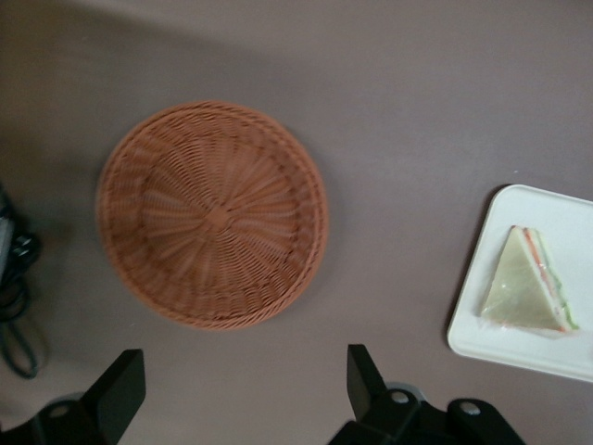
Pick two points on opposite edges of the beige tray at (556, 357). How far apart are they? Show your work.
Real span ≈ 27.0 cm
Opposite edges: (518, 366), (553, 193)
Span in pixels = sqrt((553 - 518)^2 + (366 - 193)^2) = 177 px
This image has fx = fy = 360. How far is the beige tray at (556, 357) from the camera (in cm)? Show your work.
Distance = focal length * real span / span in pixels = 360 * 27.0 / 177 = 54.9 cm
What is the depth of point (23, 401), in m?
0.565
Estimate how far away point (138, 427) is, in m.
0.576
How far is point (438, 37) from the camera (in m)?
0.466
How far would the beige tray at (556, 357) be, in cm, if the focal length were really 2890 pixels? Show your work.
Distance = focal length * real span / span in pixels = 2890 * 27.0 / 177 = 440.8 cm
